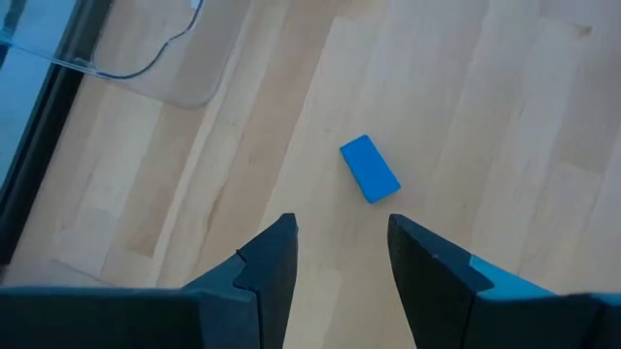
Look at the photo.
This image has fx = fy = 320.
Operator: The gripper must shift which way to line up with the bright blue block, left or right?
Robot: right
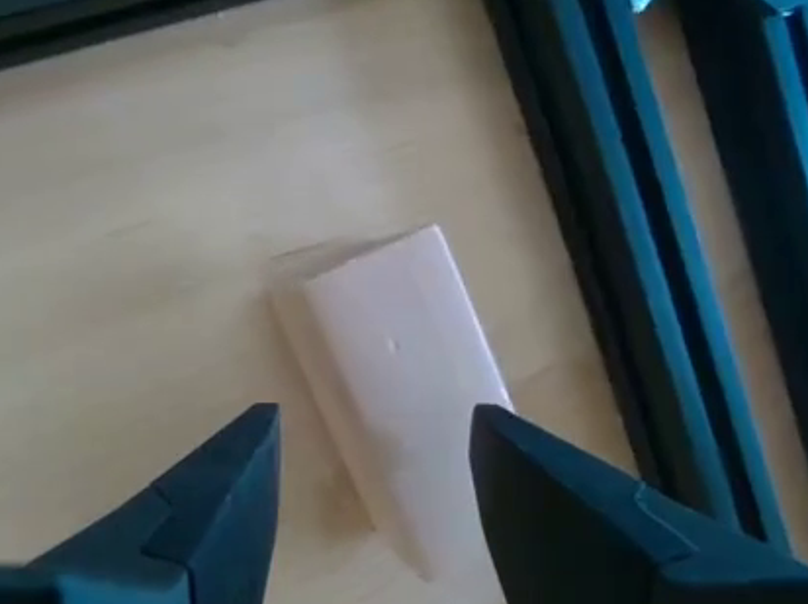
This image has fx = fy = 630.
Operator: The gripper must shift which way to line up with the dark frame rail near <619, 235>, left or right?
Robot: right
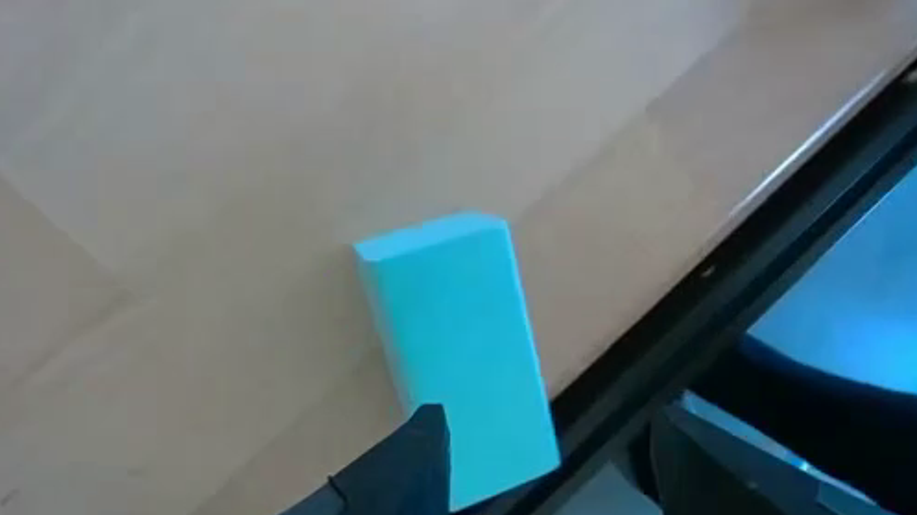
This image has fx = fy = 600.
Operator: The gripper must shift which way to line up with the mint block near <458, 353>, left or right?
Robot: left
